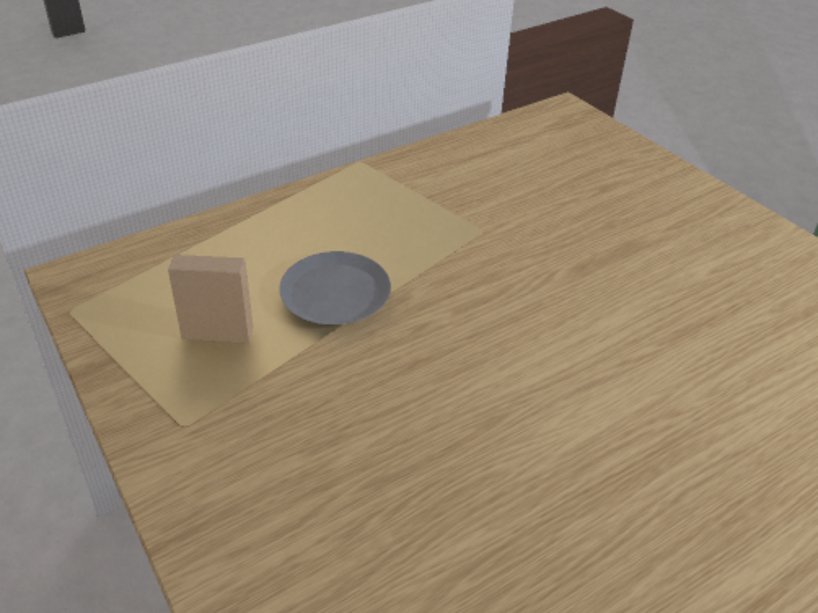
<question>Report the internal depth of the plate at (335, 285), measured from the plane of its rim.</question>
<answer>about 1.2 cm</answer>
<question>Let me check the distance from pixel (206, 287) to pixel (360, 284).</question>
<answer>about 24.7 cm</answer>
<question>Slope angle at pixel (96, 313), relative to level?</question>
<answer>about 0°</answer>
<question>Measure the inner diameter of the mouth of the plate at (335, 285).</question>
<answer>about 15.8 cm</answer>
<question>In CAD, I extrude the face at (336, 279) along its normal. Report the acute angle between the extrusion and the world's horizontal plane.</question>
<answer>about 90°</answer>
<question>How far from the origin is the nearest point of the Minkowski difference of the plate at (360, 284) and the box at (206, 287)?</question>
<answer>about 5.1 cm</answer>
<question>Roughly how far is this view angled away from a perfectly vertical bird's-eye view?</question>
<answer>about 48°</answer>
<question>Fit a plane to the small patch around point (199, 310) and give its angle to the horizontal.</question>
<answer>about 90°</answer>
